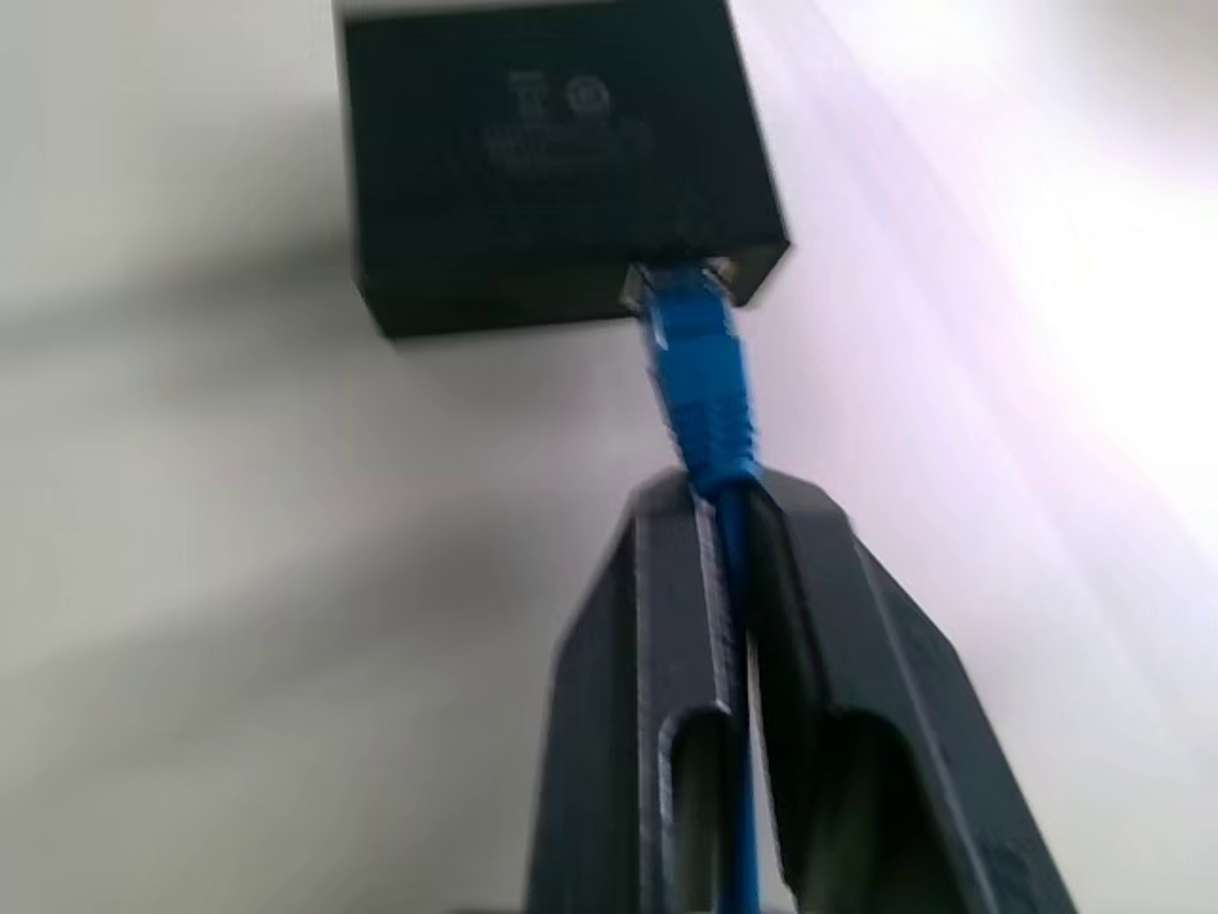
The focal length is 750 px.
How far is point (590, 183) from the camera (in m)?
0.099
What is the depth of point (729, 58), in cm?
10.8
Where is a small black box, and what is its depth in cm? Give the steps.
Pixel: (539, 151)
Edge pixels: (351, 175), (761, 147)
Size in pixels = √((761 - 351)² + (175 - 147)²) = 411 px
Physical size ≈ 5.6 cm
Distance from the camera = focal length · physical size / size in pixels = 750 · 5.6 / 411 = 10.2 cm
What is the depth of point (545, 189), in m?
0.098
